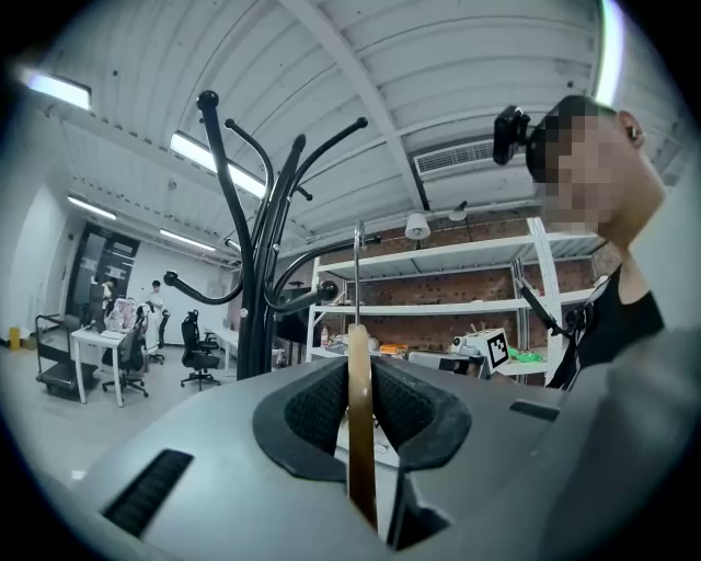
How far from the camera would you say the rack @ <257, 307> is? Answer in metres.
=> 0.204 metres
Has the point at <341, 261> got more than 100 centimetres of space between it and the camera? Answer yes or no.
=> Yes
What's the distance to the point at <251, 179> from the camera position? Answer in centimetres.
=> 126.7 centimetres
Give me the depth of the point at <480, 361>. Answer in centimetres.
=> 22.6 centimetres
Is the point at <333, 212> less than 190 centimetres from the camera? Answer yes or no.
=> No
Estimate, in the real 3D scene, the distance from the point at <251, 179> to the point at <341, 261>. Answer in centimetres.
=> 160.2 centimetres
